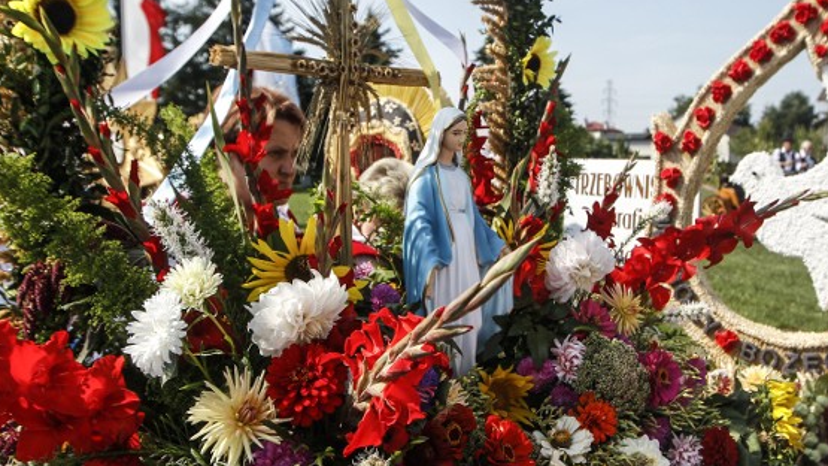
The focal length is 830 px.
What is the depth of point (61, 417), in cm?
79.9
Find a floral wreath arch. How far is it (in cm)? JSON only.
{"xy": [715, 118], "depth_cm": 286.3}
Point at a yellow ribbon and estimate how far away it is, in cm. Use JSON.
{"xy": [396, 9], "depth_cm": 144.8}
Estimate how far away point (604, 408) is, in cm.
113.3
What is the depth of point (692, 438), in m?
1.197
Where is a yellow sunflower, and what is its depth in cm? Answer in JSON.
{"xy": [291, 262], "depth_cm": 97.4}
